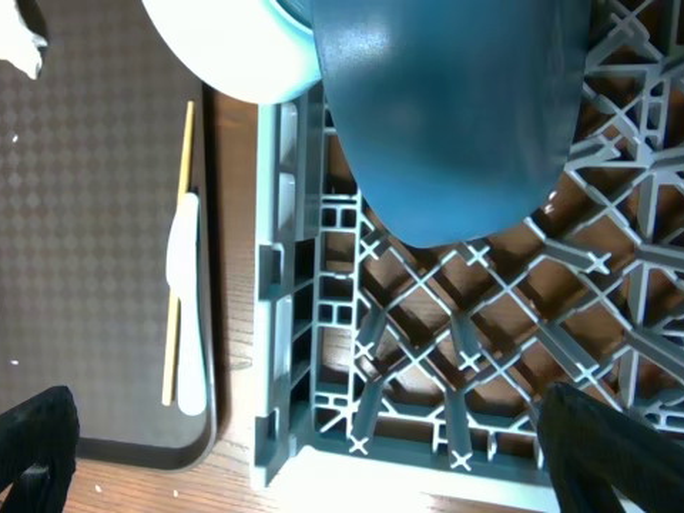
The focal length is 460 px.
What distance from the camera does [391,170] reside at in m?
0.141

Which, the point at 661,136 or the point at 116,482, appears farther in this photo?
the point at 116,482

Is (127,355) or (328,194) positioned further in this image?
(127,355)

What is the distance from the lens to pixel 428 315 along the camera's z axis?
325 mm

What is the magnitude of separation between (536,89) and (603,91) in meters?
0.177

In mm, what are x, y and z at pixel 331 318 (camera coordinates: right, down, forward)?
(-8, 44, 332)

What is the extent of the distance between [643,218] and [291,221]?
0.211 meters

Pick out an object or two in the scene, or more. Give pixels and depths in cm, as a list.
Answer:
- plate (443, 114): 13.2 cm

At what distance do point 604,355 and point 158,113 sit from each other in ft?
1.165

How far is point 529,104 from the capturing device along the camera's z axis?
0.147 metres

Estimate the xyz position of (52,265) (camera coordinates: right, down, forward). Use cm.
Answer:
(-24.8, 0.8, 37.7)

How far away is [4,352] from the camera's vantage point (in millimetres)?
397

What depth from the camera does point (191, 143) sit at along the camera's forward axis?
1.114 ft

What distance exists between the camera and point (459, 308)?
0.323 m

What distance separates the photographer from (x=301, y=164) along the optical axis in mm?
278

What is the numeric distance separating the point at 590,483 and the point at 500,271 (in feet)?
0.819

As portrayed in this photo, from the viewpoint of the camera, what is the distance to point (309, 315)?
0.325 meters

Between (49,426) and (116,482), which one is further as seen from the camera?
(116,482)
